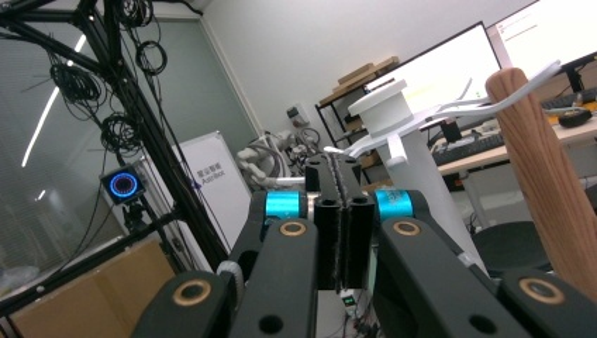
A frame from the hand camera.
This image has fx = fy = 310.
**Question:** The spot at pixel 383,179: more than 2 m from the lens or not? Return a boolean.
**Answer:** True

**Question:** Give me the depth of the spot at pixel 314,68.
**Answer:** ~3.18 m

**Question:** Which one is more in the foreground, the spot at pixel 217,183 or the spot at pixel 376,165?
**Answer:** The spot at pixel 217,183

